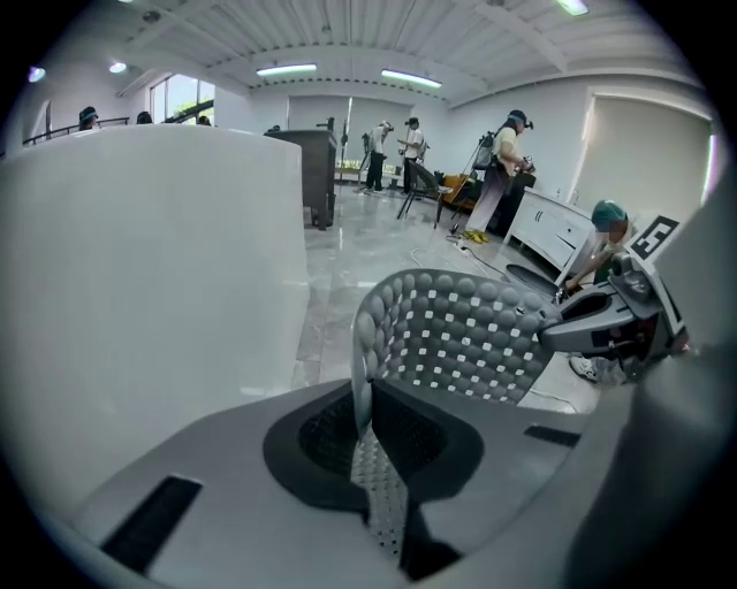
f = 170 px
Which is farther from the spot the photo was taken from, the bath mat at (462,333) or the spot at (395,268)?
Looks like the spot at (395,268).
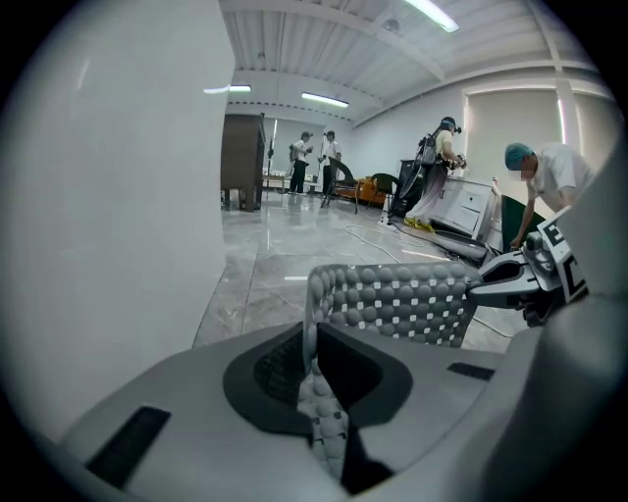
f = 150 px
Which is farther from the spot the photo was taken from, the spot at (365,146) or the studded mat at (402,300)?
Looks like the spot at (365,146).
